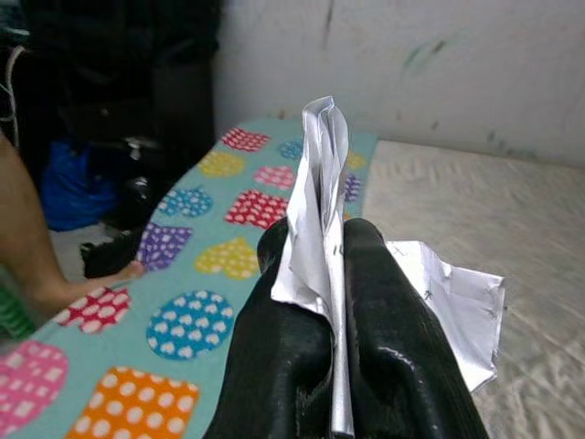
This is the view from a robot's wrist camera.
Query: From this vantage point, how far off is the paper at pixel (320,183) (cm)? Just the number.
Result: 8.7
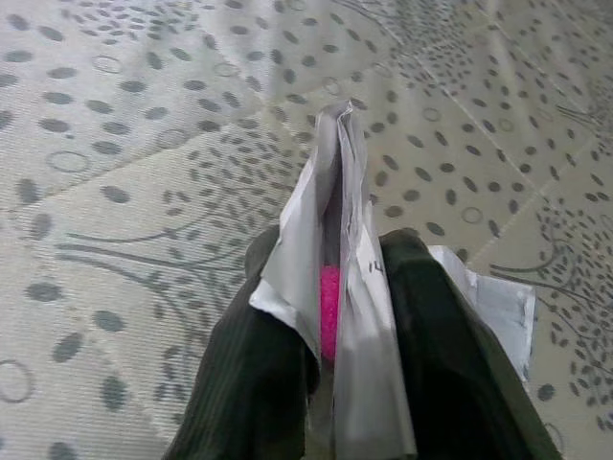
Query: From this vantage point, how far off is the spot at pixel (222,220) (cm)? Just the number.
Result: 13.6
